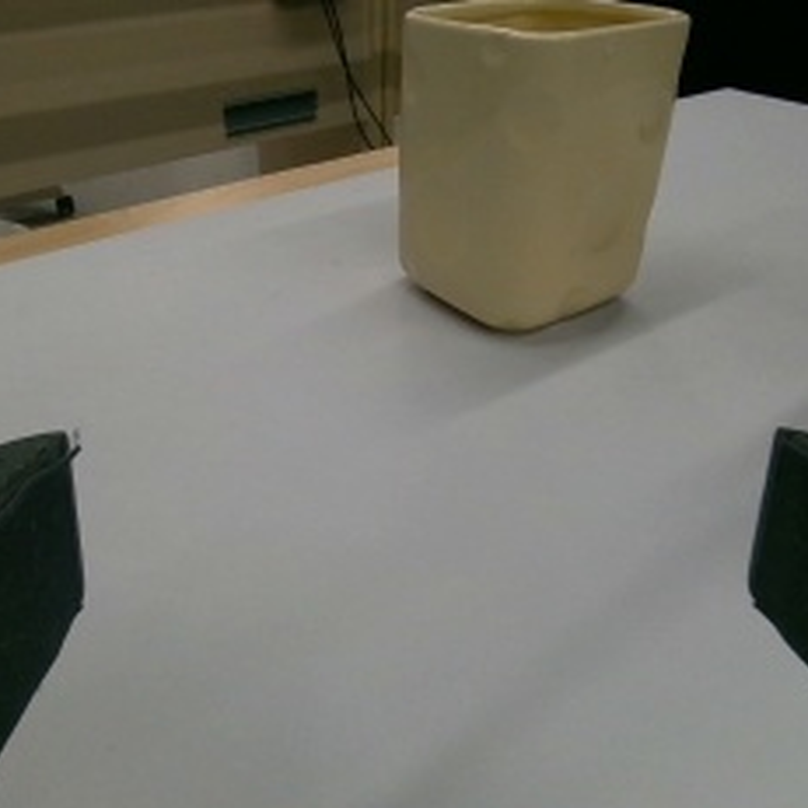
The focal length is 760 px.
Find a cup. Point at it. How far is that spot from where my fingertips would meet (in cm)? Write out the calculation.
Where the fingertips would meet: pixel (398, 470), depth ≈ 11.4 cm
Cup: pixel (536, 155), depth ≈ 25.6 cm
Ahead = object depth - fingertip depth = 25.6 - 11.4 = 14.2 cm
Right of the fingertips ≈ 5.9 cm
Down from the fingertips ≈ -9.7 cm
Total distance = sqrt(ahead^2 + right^2 + down^2) = sqrt(14.2^2 + 5.9^2 + (-9.7)^2) = 18.2 cm
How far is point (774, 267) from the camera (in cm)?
34.9
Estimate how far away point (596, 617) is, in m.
0.190
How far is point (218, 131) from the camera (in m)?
1.509
